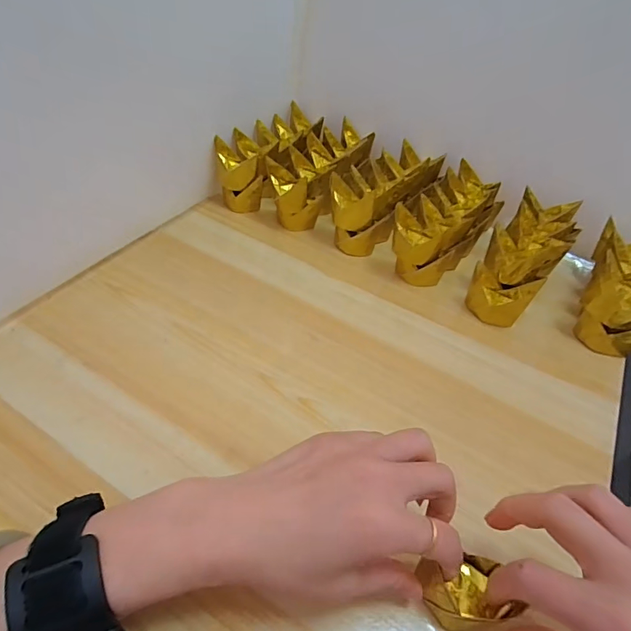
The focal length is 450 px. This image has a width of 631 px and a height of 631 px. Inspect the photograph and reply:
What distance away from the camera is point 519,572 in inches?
8.12

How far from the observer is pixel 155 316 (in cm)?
38.7

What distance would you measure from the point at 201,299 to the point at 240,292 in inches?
1.45

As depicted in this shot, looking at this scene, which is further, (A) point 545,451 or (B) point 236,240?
(B) point 236,240

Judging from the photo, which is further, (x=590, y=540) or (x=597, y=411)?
(x=597, y=411)

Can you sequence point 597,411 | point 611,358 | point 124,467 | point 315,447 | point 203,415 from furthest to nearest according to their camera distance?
point 611,358, point 597,411, point 203,415, point 124,467, point 315,447

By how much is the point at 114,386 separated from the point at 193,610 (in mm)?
161

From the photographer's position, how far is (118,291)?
0.403m

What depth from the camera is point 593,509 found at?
0.209 metres

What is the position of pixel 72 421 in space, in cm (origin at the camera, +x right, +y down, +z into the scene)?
(-16.5, 7.2, 30.7)

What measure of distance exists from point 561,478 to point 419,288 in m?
0.219

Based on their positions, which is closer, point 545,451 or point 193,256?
point 545,451

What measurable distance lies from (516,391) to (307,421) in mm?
173

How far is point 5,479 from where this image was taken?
0.277 metres

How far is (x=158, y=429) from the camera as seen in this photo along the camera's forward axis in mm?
309

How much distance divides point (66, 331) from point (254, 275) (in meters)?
0.168

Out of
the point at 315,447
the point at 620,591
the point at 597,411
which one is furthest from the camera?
the point at 597,411

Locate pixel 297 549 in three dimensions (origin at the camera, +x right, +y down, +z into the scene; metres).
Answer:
(-0.008, 0.105, 0.202)

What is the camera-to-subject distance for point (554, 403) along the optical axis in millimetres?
362

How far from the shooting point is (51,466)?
0.937ft

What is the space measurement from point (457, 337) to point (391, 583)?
8.95 inches

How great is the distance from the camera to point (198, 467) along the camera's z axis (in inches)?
11.62

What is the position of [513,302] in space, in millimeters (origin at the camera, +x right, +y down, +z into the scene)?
(180, -12, 411)
